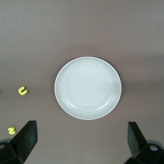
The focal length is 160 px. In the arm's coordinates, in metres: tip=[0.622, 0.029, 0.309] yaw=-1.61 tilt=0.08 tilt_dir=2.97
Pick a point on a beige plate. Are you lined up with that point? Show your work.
Beige plate: at (88, 88)
Where the gripper would land: (90, 68)
Gap right in the image ≈ -0.007 m
Gap up in the image ≈ -0.062 m
Image right, in the arm's axes = (cos(yaw), sin(yaw)) = (cos(-1.61), sin(-1.61)) = (-0.039, -0.999)
Image up, in the arm's axes = (-sin(yaw), cos(yaw)) = (0.999, -0.039)
Move = gap right · image right + gap up · image up = -0.007 · (-0.039, -0.999) + (-0.062) · (0.999, -0.039) = (-0.062, 0.009) m
Goal = tip + move = (0.622, 0.029) + (-0.062, 0.009) = (0.560, 0.038) m
Distance to move = √((-0.062)² + 0.009²) = 0.063 m
Lined up (within 0.02 m)? 0.063 ≥ 0.02, so no
